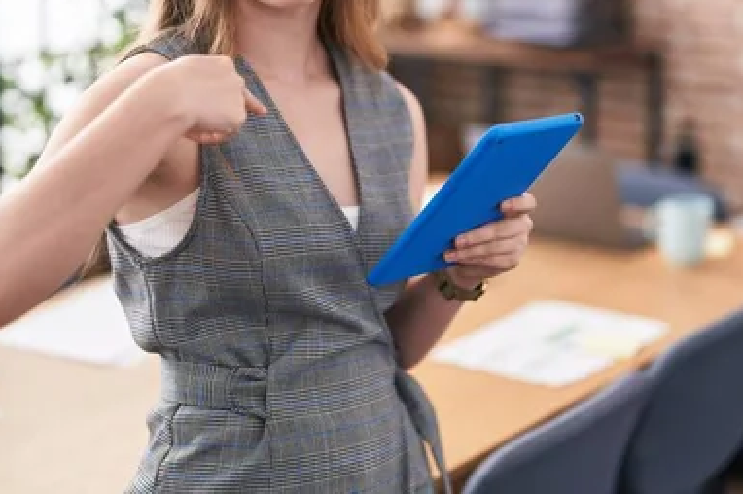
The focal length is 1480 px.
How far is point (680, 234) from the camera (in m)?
3.203
